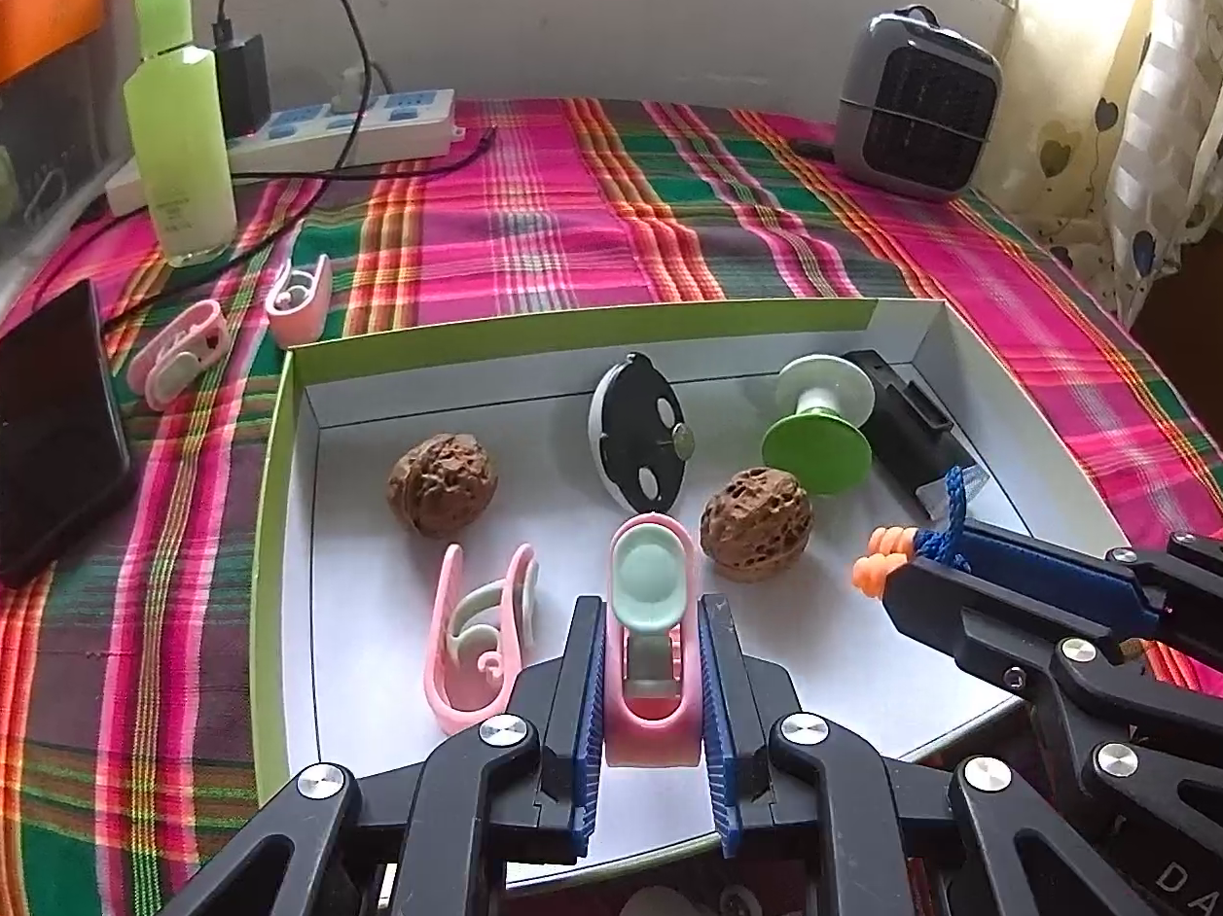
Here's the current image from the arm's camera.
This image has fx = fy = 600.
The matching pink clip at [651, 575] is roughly 0.7 inches across.
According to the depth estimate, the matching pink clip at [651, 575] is 4.5 inches from the camera.
